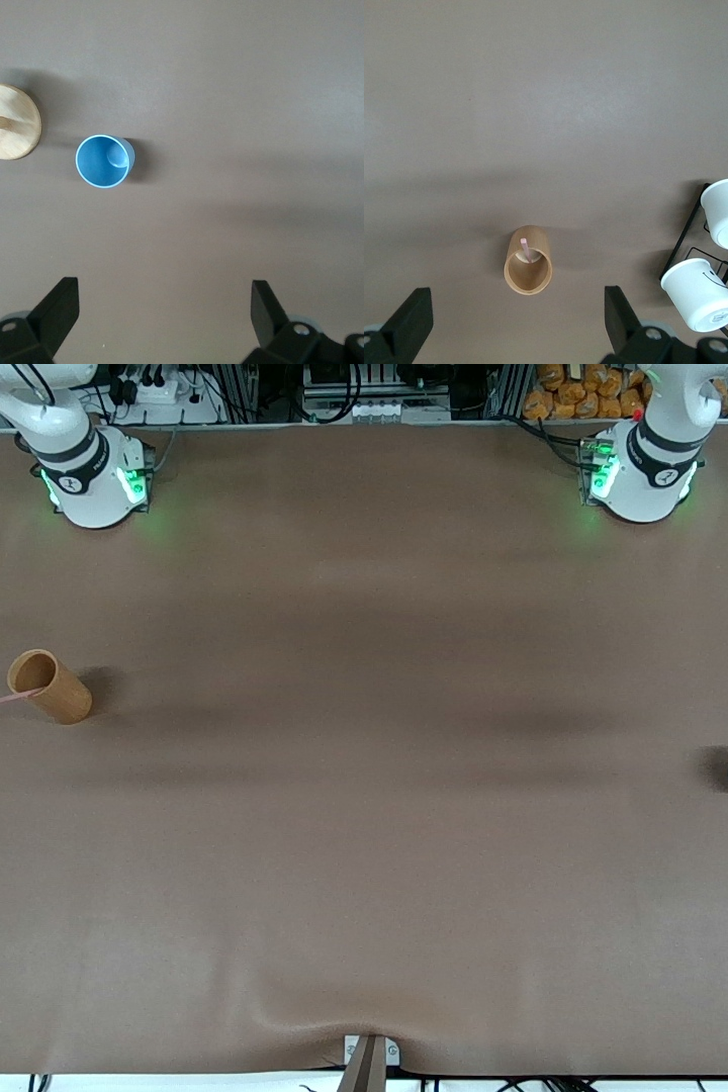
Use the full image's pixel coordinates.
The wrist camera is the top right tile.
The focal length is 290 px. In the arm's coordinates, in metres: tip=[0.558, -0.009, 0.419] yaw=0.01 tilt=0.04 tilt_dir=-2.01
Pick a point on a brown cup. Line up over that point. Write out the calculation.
Brown cup: pixel (528, 271)
Going straight down, the gripper lands at: (534, 182)
Gap right in the picture ≈ -0.013 m
Gap up in the picture ≈ -0.163 m
Picture right, in the arm's axes = (cos(yaw), sin(yaw)) = (cos(0.01), sin(0.01)) = (1.000, 0.010)
Picture up, in the arm's axes = (-sin(yaw), cos(yaw)) = (-0.010, 1.000)
Move = gap right · picture right + gap up · picture up = -0.013 · (1.000, 0.010) + (-0.163) · (-0.010, 1.000) = (-0.011, -0.163) m
Target = tip + move = (0.558, -0.009) + (-0.011, -0.163) = (0.547, -0.172) m
Length of the move = √((-0.011)² + (-0.163)²) = 0.163 m
Lined up already (within 0.02 m)? 0.163 ≥ 0.02, so no
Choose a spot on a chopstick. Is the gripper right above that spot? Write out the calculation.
Chopstick: pixel (525, 247)
Going straight down, the gripper lands at: (534, 182)
Gap right in the picture ≈ -0.013 m
Gap up in the picture ≈ -0.085 m
Picture right, in the arm's axes = (cos(yaw), sin(yaw)) = (cos(0.01), sin(0.01)) = (1.000, 0.010)
Picture up, in the arm's axes = (-sin(yaw), cos(yaw)) = (-0.010, 1.000)
Move = gap right · picture right + gap up · picture up = -0.013 · (1.000, 0.010) + (-0.085) · (-0.010, 1.000) = (-0.012, -0.085) m
Target = tip + move = (0.558, -0.009) + (-0.012, -0.085) = (0.546, -0.094) m
Length of the move = √((-0.012)² + (-0.085)²) = 0.086 m
Lined up (within 0.02 m)? 0.086 ≥ 0.02, so no
